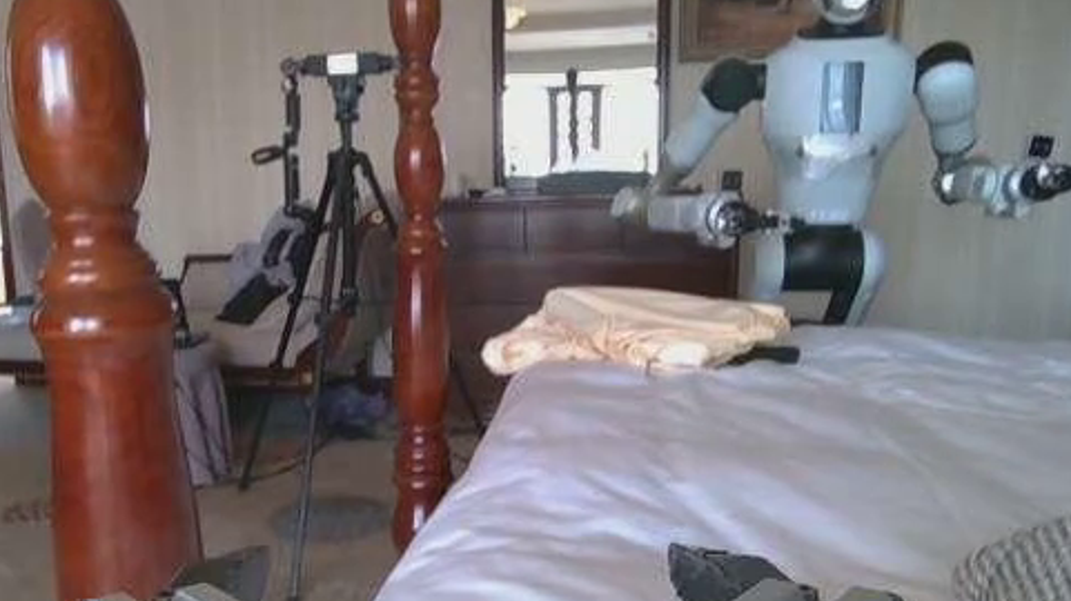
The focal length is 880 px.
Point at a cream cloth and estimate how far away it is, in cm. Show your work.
Location: (646, 328)
Edge pixels: (505, 332), (788, 324)
Span in pixels = √((788 − 505)² + (332 − 324)²) = 283 px
Actual span ≈ 47.5 cm
Distance = focal length × actual span / span in pixels = 880 × 47.5 / 283 = 147.7 cm
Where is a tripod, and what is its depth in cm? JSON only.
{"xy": [348, 165], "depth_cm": 221.5}
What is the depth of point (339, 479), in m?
2.850
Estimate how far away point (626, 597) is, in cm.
59.1
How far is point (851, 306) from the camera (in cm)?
197.7
